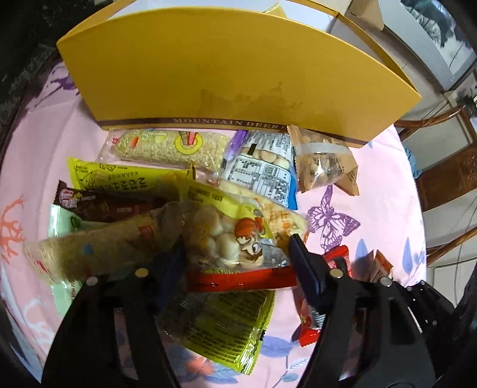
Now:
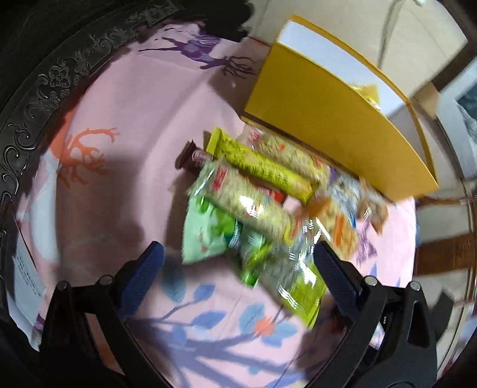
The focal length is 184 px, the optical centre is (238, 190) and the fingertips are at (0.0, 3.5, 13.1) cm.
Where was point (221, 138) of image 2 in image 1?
[74, 167]
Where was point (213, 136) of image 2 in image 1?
[70, 168]
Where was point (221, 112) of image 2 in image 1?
[86, 135]
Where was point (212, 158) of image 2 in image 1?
[73, 192]
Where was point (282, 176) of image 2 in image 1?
[137, 179]
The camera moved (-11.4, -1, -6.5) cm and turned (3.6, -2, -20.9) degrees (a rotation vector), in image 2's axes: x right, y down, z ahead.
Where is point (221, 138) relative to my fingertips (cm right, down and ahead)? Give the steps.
Same point in image 1: (74, 167)
Lens distortion: too large to triangulate
Estimated depth: about 19.2 cm
Right of the camera: about -1.8 cm
Down from the camera: about -5.6 cm
From the fingertips = (right, down, depth) - fingertips = (-1.8, -5.6, 19.2) - (0.0, 3.5, 13.1) = (-1.8, -9.1, 6.1) cm
Between the fingers? no
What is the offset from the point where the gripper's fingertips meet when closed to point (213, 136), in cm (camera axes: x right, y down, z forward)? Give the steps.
Same point in image 1: (70, 168)
Lens distortion: too large to triangulate
Estimated depth: about 19.3 cm
Right of the camera: about -2.7 cm
Down from the camera: about -5.9 cm
From the fingertips = (right, down, depth) - fingertips = (-2.7, -5.9, 19.3) - (0.0, 3.5, 13.1) = (-2.7, -9.4, 6.2) cm
Between the fingers? no
